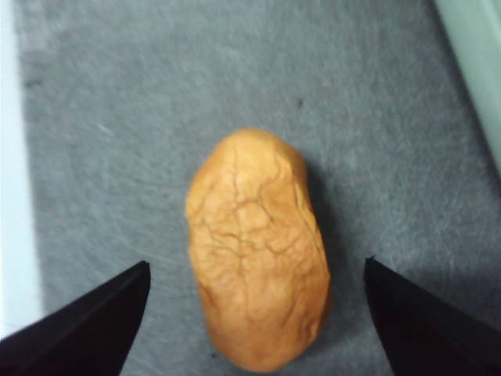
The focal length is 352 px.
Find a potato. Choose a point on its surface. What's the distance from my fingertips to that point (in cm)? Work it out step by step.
Where the fingertips would meet: at (259, 271), depth ≈ 12.3 cm
Potato: at (255, 250), depth ≈ 11.8 cm
Ahead = object depth - fingertip depth = 11.8 - 12.3 = -0.5 cm
Right of the fingertips ≈ -0.2 cm
Down from the fingertips ≈ -0.8 cm
Distance = √(ahead² + right² + down²) = √((-0.5)² + (-0.2)² + (-0.8)²) = 1.0 cm
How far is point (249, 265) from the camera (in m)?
0.117
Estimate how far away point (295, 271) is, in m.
0.115
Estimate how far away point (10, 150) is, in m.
0.182
